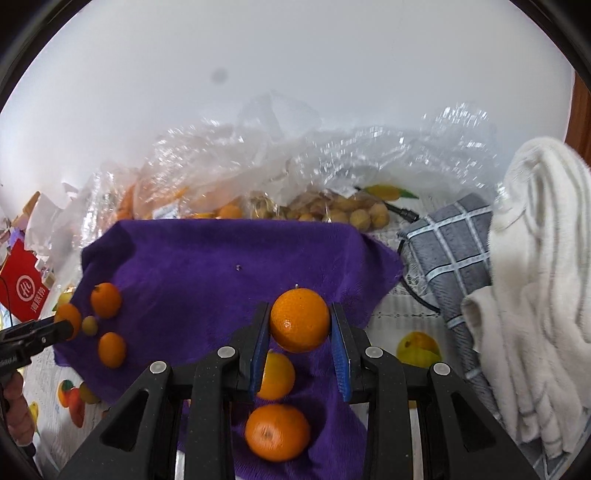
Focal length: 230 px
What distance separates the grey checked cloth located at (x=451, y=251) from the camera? roughly 0.163 meters
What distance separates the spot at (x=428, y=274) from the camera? roughly 0.162 meters
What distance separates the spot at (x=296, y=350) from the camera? roughly 0.103 meters
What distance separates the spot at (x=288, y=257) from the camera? roughly 0.217 meters
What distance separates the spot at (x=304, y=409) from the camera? roughly 0.128 meters
